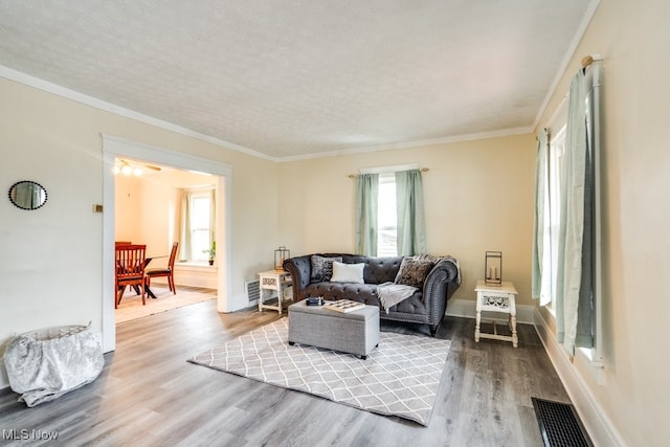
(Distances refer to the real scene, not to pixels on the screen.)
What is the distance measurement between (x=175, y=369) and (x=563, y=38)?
4.10 m

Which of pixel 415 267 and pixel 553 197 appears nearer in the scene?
pixel 553 197

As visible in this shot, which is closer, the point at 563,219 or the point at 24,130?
the point at 563,219

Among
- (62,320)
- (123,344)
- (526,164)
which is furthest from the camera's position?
(526,164)

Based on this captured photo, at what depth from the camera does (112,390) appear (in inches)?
99.3

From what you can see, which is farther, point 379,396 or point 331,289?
point 331,289

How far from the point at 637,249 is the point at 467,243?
316cm

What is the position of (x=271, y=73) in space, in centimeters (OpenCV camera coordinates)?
(-54, -128, 271)

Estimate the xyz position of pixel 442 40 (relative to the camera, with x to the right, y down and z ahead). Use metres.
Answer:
(0.75, -1.28, 2.22)

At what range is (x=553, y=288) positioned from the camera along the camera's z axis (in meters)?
3.10

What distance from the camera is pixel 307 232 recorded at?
5.70 meters

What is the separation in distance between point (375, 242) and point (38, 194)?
13.1 feet

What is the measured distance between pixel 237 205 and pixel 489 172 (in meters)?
3.78

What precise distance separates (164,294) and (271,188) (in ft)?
9.73

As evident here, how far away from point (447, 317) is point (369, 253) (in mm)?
1463

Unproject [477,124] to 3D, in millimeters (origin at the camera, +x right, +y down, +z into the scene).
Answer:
(1822, -1268, 4047)

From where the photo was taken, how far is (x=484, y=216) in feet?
14.6

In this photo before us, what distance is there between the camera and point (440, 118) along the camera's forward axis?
12.6 feet

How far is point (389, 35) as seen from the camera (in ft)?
7.11

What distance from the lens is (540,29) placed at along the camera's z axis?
6.97 ft

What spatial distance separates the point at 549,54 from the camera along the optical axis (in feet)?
8.00

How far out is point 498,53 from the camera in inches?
95.2

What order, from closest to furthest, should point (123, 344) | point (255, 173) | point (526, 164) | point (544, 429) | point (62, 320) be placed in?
1. point (544, 429)
2. point (62, 320)
3. point (123, 344)
4. point (526, 164)
5. point (255, 173)
